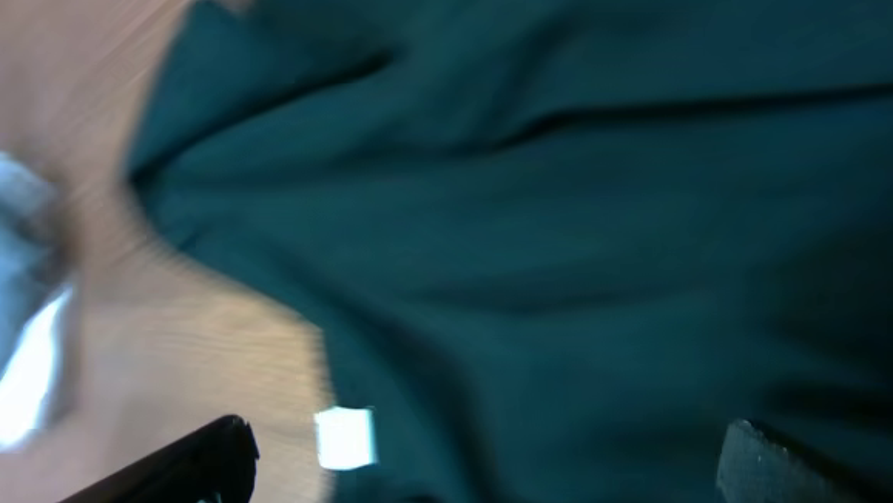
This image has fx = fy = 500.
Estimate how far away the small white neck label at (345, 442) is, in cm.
25.0
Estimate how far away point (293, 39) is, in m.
0.26
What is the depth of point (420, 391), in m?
0.22
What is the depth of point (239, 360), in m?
0.30
